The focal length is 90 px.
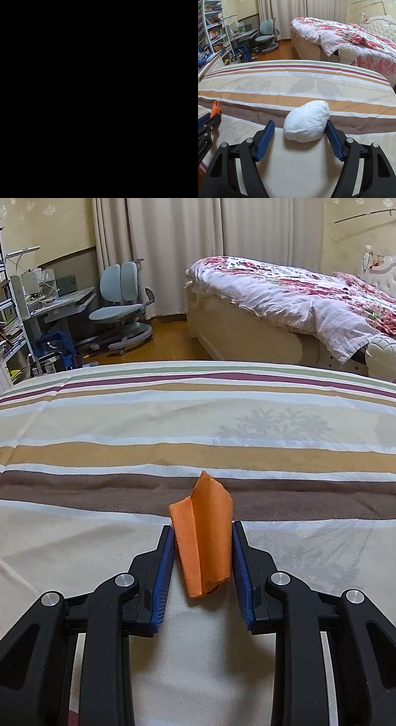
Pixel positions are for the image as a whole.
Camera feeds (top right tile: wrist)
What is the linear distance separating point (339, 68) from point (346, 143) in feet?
0.663

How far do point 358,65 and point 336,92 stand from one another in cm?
43.0

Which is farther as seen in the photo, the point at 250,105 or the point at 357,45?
the point at 357,45

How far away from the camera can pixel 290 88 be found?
0.178 m

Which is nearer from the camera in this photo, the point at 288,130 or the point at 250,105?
the point at 288,130

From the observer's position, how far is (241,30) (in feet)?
5.190

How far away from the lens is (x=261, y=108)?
0.498ft

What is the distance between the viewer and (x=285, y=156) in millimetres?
102

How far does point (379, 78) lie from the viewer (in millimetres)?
191

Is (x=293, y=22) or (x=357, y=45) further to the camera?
(x=293, y=22)

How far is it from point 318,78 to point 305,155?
0.150 meters

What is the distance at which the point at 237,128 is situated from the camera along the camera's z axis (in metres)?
0.128

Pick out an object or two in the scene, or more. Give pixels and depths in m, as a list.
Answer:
- white crumpled wad (306, 121): 0.095 m

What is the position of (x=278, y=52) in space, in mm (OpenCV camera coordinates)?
(-399, -987, 1813)

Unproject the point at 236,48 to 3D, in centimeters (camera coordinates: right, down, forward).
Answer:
(-122.3, -99.5, 137.3)

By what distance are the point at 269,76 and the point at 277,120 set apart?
0.116 meters

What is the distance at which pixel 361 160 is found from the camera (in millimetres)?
84

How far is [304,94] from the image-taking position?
165mm
